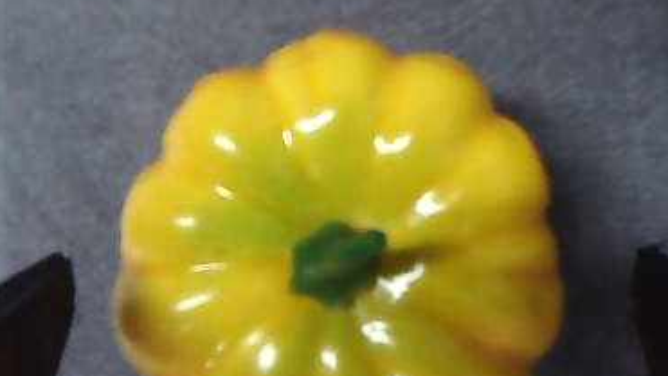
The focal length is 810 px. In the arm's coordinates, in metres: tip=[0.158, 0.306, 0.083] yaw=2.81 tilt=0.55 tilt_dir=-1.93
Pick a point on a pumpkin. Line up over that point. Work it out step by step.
Pumpkin: at (258, 373)
Spot straight below the gripper: (359, 278)
Gap right in the picture ≈ -0.014 m
Gap up in the picture ≈ -0.013 m
Picture right, in the arm's axes = (cos(yaw), sin(yaw)) = (cos(2.81), sin(2.81)) = (-0.946, 0.326)
Picture up, in the arm's axes = (-sin(yaw), cos(yaw)) = (-0.326, -0.946)
Move = gap right × picture right + gap up × picture up = -0.014 × (-0.946, 0.326) + (-0.013) × (-0.326, -0.946) = (0.017, 0.008) m
New position = tip + move = (0.158, 0.306) + (0.017, 0.008) = (0.175, 0.314) m
Distance to move = √(0.017² + 0.008²) = 0.019 m
Lined up before moving (within 0.02 m)? 0.019 < 0.02, so yes
